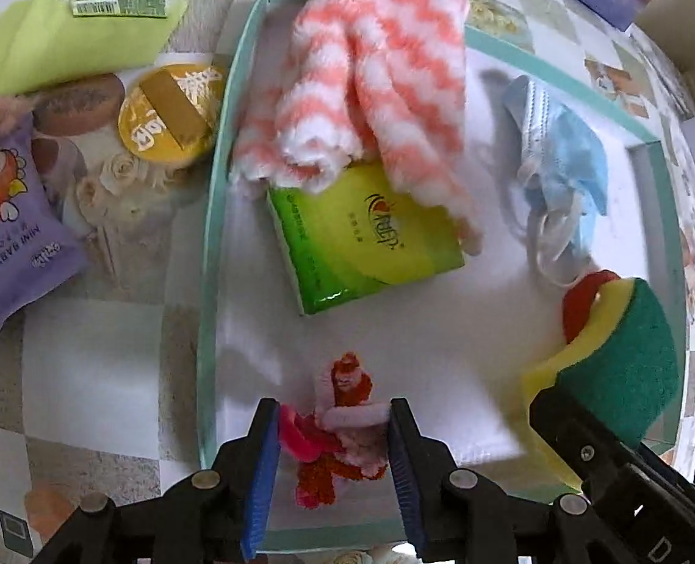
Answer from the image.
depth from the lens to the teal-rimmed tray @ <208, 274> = 114 mm
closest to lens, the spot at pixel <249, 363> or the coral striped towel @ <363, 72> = The coral striped towel @ <363, 72>
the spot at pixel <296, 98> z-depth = 104 mm
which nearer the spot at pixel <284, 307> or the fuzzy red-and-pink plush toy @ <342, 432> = The fuzzy red-and-pink plush toy @ <342, 432>
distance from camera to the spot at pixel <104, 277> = 127 mm
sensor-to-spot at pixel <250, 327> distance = 138 mm
